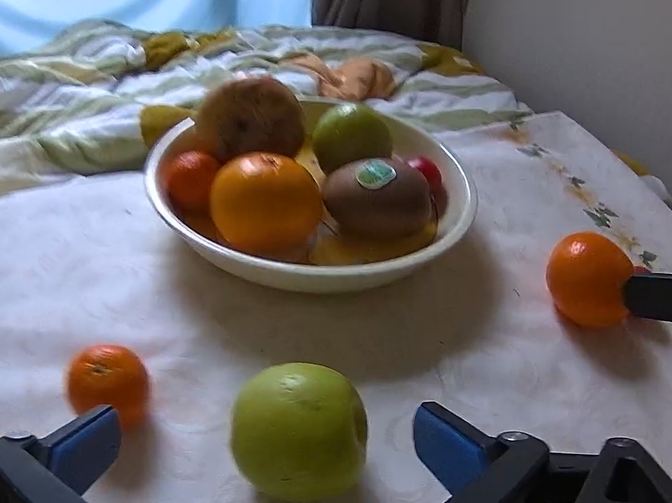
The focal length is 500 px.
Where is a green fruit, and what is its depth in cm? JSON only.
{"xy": [298, 422], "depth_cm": 15.7}
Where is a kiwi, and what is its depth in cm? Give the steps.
Location: (251, 114)
Edge pixels: (195, 122), (303, 115)
Apparent span = √((303 - 195)² + (122 - 115)²) = 108 px
Actual span ≈ 6.5 cm
Distance from the camera = focal length × actual span / apparent span = 500 × 6.5 / 108 = 30.1 cm
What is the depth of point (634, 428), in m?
0.19
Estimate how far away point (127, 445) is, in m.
0.19
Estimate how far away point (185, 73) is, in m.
0.93
